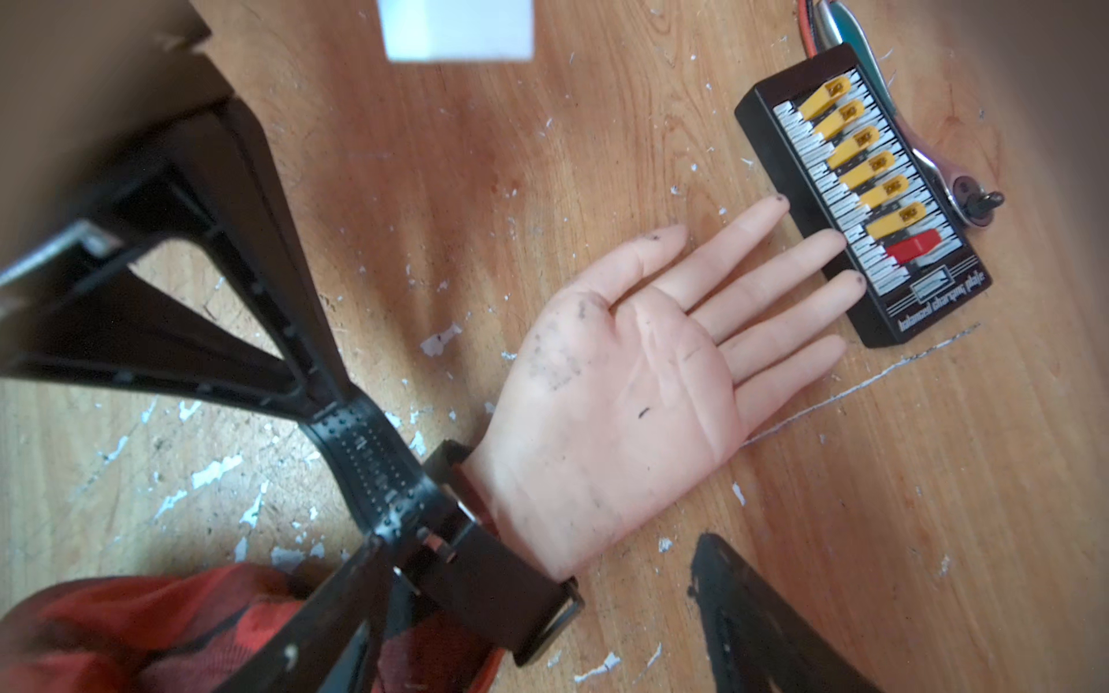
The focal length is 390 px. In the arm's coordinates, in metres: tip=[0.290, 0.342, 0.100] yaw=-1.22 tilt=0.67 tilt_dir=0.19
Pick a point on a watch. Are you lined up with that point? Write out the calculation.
Watch: pixel (498, 575)
Where the gripper would land if it went straight down: (529, 515)
Offset right in the picture ≈ -0.010 m
Offset up in the picture ≈ -0.013 m
Picture right, in the arm's axes = (cos(yaw), sin(yaw)) = (cos(-1.22), sin(-1.22)) = (0.344, -0.939)
Picture up, in the arm's axes = (-sin(yaw), cos(yaw)) = (0.939, 0.344)
Move = offset right × picture right + offset up × picture up = -0.010 × (0.344, -0.939) + (-0.013) × (0.939, 0.344) = (-0.016, 0.005) m
New position = tip + move = (0.290, 0.342) + (-0.016, 0.005) = (0.274, 0.347) m
Length of the move = √((-0.016)² + 0.005²) = 0.017 m
Lined up (within 0.02 m)? 0.017 < 0.02, so yes
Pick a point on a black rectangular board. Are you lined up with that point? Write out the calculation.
Black rectangular board: pixel (865, 198)
Where the gripper would land if it went straight down: (529, 515)
Offset right in the picture ≈ 0.172 m
Offset up in the picture ≈ 0.136 m
Picture right, in the arm's axes = (cos(yaw), sin(yaw)) = (cos(-1.22), sin(-1.22)) = (0.344, -0.939)
Picture up, in the arm's axes = (-sin(yaw), cos(yaw)) = (0.939, 0.344)
Move = offset right × picture right + offset up × picture up = 0.172 × (0.344, -0.939) + 0.136 × (0.939, 0.344) = (0.187, -0.115) m
New position = tip + move = (0.290, 0.342) + (0.187, -0.115) = (0.477, 0.227) m
Length of the move = √(0.187² + (-0.115)²) = 0.220 m
Lined up (within 0.02 m)? 0.220 ≥ 0.02, so no
